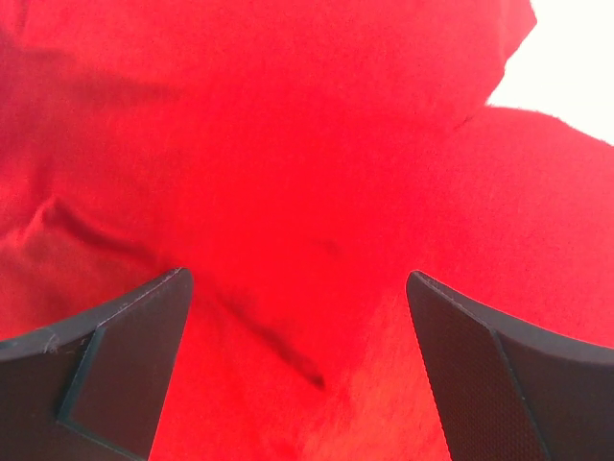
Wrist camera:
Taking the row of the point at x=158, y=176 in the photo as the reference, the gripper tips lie below it.
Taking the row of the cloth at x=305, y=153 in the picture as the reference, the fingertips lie below it.
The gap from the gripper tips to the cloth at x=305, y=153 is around 6.0 centimetres.
